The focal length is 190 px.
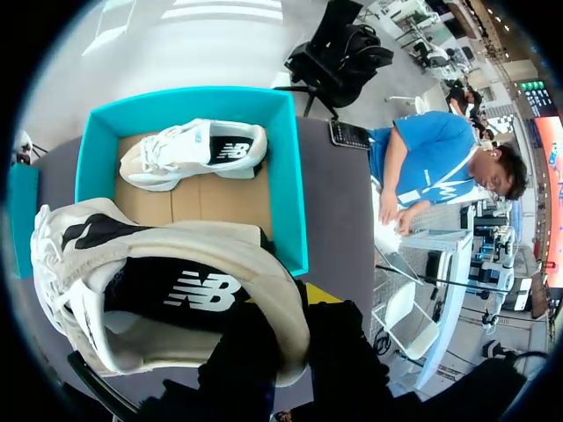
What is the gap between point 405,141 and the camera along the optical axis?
1.930 ft

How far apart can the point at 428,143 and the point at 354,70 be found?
1.820 feet

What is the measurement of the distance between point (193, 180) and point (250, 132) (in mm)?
150

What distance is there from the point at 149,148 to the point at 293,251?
29.8 cm

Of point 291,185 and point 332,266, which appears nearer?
point 291,185

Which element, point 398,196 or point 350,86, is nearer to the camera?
point 398,196

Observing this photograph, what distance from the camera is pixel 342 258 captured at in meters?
0.48

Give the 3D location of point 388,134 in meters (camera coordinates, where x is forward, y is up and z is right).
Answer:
(0.708, 0.371, 0.428)

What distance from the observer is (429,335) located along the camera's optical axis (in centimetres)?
92.5

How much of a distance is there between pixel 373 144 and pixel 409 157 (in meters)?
0.18

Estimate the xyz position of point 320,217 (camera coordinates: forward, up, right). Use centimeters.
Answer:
(45.0, -0.3, 6.4)

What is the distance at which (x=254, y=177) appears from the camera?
0.37 metres

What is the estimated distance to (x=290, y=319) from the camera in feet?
0.22

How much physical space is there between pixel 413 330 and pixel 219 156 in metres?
3.29

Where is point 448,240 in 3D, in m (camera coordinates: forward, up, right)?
(1.051, -0.187, 1.180)

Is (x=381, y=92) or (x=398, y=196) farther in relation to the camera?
(x=381, y=92)

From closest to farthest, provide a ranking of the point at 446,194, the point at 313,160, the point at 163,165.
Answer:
the point at 163,165
the point at 313,160
the point at 446,194

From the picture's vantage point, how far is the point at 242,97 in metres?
0.25

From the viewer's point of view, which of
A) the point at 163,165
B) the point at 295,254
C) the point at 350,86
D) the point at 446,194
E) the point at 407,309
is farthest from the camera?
the point at 407,309

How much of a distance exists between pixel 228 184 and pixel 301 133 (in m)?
0.22

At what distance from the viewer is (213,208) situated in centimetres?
34.3

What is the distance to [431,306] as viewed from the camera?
7.742ft

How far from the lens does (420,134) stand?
0.54m
